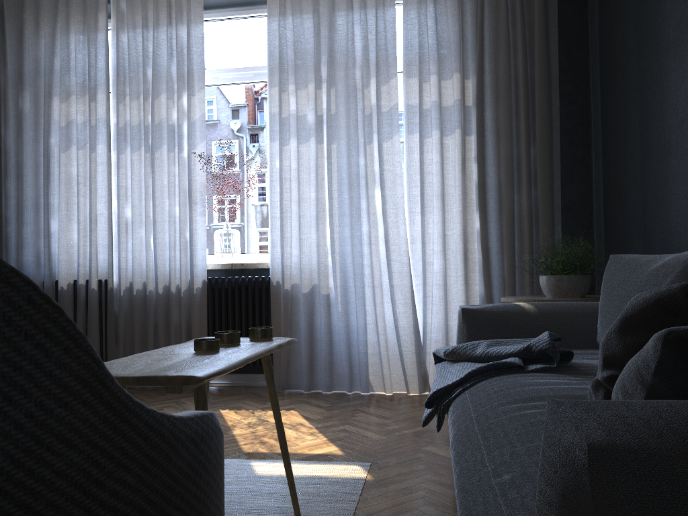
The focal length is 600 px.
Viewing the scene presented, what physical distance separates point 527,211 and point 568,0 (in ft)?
4.64

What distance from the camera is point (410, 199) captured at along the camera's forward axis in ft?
12.3

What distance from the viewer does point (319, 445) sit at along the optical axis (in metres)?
2.57

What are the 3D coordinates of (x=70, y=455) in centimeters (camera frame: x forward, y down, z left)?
(50, 16, 23)

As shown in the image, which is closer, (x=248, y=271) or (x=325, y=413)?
(x=325, y=413)

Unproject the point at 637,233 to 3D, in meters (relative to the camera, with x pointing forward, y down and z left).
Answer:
(2.96, -0.17, -1.46)

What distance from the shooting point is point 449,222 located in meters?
3.67

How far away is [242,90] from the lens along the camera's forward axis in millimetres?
4331

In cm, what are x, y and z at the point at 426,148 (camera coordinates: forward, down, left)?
(369, -74, -51)

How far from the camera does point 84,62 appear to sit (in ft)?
13.6

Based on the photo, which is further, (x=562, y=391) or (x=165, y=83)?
(x=165, y=83)

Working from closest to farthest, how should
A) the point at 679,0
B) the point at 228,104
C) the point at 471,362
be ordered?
the point at 471,362 < the point at 679,0 < the point at 228,104

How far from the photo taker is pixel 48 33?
4.13m

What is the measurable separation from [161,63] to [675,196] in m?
3.22

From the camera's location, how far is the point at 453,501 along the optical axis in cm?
191

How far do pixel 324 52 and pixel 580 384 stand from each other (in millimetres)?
2906

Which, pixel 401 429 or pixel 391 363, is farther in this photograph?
pixel 391 363

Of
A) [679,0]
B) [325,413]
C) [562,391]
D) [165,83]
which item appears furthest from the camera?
[165,83]

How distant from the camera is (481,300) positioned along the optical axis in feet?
12.1

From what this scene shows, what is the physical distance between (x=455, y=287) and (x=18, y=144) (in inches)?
125

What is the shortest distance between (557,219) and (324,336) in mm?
1606

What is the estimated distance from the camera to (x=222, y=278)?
395 cm

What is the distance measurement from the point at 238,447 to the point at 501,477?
1.76 m
